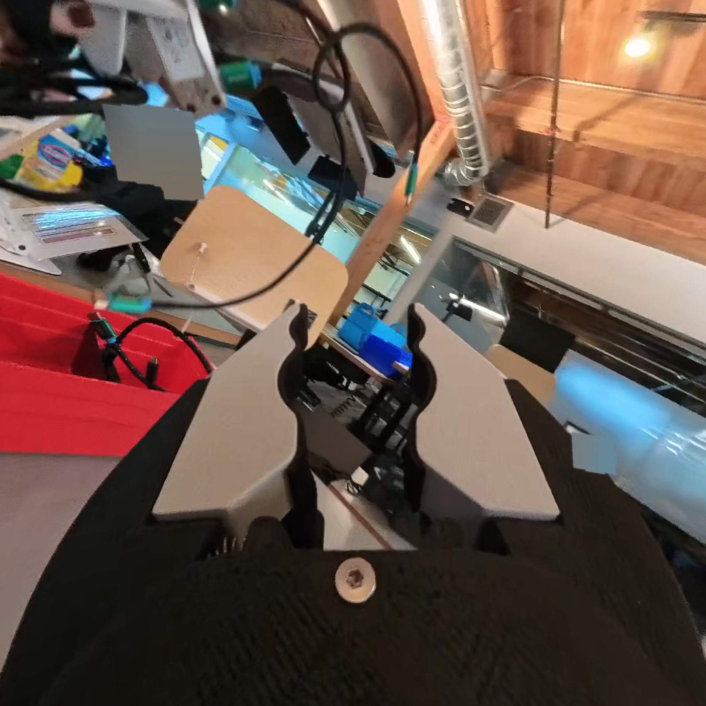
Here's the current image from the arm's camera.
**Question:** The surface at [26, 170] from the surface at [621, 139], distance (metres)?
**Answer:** Somewhere around 3.41 meters.

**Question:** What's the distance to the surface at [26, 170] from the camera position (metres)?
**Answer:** Depth: 1.09 meters.

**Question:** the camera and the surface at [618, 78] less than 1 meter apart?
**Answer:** no

